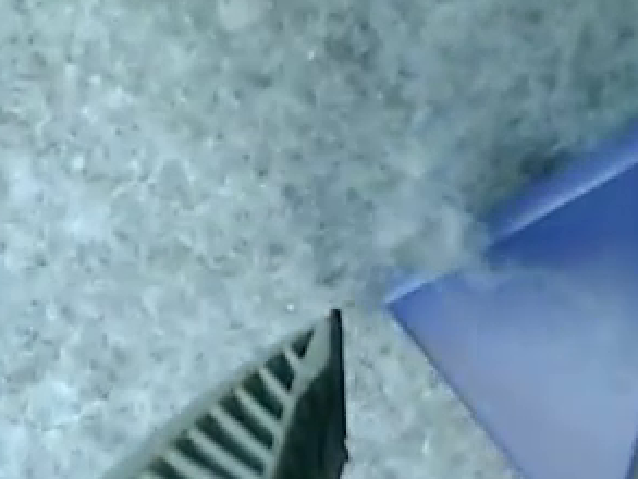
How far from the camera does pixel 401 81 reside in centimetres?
13.3

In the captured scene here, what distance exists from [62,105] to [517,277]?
0.241ft

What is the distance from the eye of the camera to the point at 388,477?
0.16m

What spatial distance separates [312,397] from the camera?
0.367 feet

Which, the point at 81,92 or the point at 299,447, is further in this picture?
the point at 81,92

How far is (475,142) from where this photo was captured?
5.19 inches

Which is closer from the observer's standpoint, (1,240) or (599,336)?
(599,336)

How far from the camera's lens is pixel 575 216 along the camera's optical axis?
0.12 metres

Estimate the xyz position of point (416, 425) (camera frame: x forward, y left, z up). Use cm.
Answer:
(15.1, -1.5, -2.8)

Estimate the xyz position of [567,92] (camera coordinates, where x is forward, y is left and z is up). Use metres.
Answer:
(0.124, -0.032, 0.019)

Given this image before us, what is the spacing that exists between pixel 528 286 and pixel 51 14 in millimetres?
79

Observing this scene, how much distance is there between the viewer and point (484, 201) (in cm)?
13.3

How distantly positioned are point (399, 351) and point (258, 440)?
46 mm

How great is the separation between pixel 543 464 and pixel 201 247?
6.1cm

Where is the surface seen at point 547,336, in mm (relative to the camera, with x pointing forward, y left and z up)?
(128, -30, -13)

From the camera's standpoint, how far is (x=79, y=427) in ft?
0.58

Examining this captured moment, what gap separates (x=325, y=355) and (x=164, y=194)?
4.8 centimetres

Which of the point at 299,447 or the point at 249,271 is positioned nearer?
the point at 299,447

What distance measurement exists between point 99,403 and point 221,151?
0.174 feet

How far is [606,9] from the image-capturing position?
4.69 inches

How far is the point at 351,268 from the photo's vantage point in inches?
5.77
